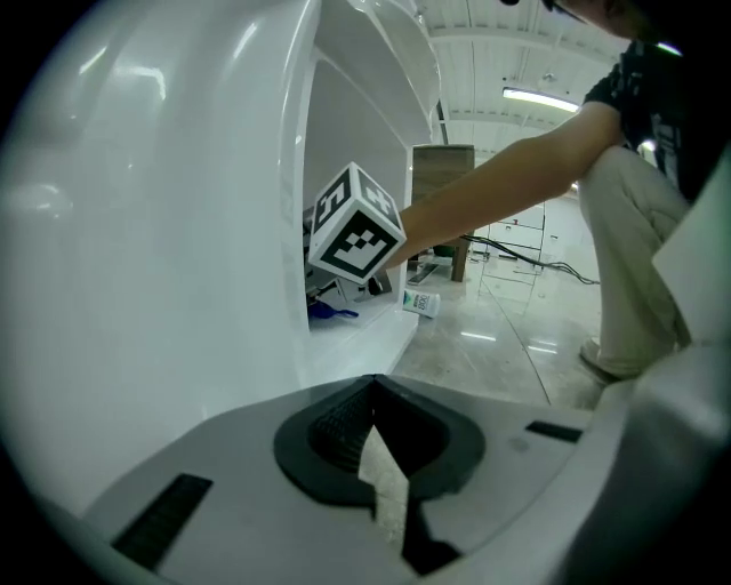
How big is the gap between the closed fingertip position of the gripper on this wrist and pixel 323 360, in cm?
9.6

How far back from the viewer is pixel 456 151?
2.362 feet

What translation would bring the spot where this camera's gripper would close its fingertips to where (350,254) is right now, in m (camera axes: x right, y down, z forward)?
(-0.023, -0.085, 0.033)

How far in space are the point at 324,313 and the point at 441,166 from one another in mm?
1002

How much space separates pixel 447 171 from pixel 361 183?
96.5 cm

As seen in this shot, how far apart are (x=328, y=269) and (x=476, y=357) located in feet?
1.055

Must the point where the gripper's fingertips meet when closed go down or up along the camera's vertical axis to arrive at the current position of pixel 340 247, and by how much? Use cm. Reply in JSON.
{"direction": "up", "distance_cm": 8.9}

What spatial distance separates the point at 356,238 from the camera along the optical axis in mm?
133

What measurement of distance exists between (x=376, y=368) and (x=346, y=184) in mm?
192

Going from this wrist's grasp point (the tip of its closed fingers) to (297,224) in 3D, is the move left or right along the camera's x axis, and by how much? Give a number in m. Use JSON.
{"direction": "left", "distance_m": 0.052}

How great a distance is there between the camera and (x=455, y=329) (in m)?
0.396

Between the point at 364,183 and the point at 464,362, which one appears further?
the point at 464,362

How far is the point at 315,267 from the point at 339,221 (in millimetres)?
72

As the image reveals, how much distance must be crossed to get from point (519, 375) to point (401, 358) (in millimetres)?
220

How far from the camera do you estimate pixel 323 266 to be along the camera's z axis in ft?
0.471

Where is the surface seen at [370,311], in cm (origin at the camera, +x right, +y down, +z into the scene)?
(0.6, 3.7, 31.5)

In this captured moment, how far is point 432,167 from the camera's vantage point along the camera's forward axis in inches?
31.69

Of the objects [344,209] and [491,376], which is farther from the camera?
[491,376]

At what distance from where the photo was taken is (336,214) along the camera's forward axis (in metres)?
0.121

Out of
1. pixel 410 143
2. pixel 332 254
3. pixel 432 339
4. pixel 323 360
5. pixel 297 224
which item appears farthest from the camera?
pixel 432 339

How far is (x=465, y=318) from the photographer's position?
45.4cm

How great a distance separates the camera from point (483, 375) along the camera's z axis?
243 millimetres

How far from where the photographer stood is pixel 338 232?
12.4cm

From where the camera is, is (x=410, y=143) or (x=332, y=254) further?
(x=410, y=143)

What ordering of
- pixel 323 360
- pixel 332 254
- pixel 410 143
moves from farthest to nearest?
1. pixel 410 143
2. pixel 323 360
3. pixel 332 254

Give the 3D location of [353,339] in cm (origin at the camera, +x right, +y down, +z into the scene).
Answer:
(-1.9, 6.7, 23.3)

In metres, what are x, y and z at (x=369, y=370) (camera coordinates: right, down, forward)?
(0.002, 0.092, 0.189)
